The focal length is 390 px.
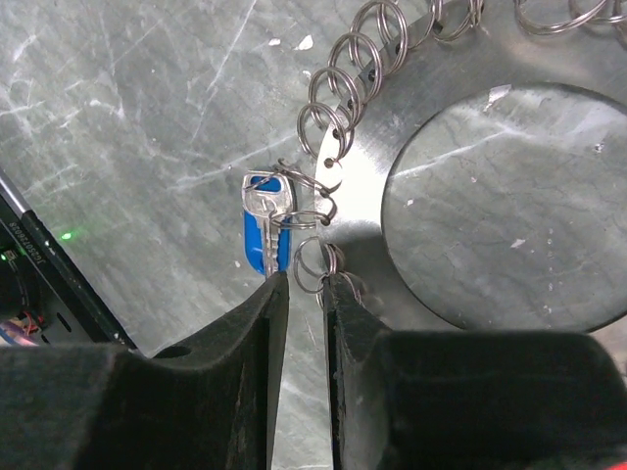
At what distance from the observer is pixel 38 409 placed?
0.098ft

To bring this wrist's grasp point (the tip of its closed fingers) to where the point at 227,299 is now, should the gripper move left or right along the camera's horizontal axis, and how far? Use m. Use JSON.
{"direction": "left", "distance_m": 0.044}

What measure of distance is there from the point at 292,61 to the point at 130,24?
0.271ft

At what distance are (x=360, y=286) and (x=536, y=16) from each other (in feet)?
0.35

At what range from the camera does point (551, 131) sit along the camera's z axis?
113 millimetres

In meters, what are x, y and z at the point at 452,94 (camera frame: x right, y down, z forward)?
(0.041, -0.043, 0.120)

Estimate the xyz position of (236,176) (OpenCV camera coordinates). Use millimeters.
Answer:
(-37, -24, 169)

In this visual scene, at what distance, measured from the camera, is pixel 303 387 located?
194mm

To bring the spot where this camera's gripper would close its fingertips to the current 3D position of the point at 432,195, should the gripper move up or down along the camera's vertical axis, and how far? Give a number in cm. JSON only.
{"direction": "up", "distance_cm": 3.0}

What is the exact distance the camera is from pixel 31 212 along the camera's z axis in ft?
0.83

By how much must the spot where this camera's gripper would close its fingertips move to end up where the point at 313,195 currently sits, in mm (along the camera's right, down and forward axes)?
(0, -32, 5)

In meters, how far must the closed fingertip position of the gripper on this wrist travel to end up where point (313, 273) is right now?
0.02

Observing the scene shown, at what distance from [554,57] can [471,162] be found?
0.118ft

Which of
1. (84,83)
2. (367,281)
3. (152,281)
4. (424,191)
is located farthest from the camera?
(152,281)

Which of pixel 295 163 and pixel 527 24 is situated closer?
pixel 527 24

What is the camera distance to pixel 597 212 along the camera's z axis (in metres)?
0.11

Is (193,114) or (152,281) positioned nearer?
(193,114)

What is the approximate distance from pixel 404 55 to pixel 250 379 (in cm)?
10.7

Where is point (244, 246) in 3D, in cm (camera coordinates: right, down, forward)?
(-3.6, 0.7, 18.0)

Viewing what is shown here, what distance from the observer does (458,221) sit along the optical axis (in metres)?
0.13

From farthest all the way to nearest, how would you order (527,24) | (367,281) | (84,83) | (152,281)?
1. (152,281)
2. (84,83)
3. (367,281)
4. (527,24)

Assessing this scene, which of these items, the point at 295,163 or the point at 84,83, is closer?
the point at 295,163

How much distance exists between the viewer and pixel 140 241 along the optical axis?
21.2 centimetres

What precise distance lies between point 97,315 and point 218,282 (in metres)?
0.12

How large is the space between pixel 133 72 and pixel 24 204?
0.15 metres

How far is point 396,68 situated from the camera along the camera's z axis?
12.5cm

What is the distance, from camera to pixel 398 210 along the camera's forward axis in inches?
5.56
